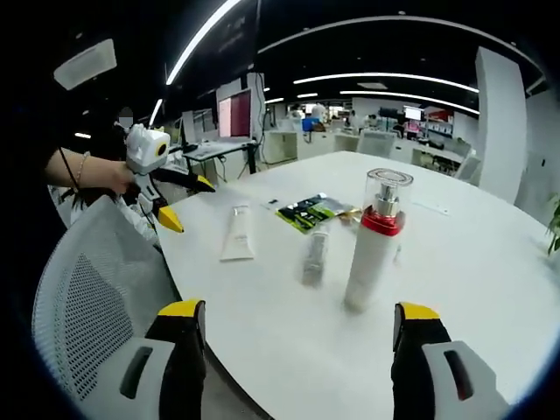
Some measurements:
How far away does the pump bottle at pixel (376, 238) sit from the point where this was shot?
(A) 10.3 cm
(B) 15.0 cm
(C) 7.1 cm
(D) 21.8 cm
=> B
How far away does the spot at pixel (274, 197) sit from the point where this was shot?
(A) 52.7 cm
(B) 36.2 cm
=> A
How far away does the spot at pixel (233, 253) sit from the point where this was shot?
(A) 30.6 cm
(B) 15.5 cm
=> A
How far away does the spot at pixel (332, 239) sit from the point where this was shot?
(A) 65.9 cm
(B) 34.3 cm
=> B
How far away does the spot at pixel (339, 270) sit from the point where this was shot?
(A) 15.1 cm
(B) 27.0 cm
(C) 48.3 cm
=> B
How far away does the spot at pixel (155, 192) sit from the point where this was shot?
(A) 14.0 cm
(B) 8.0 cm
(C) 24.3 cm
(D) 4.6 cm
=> C
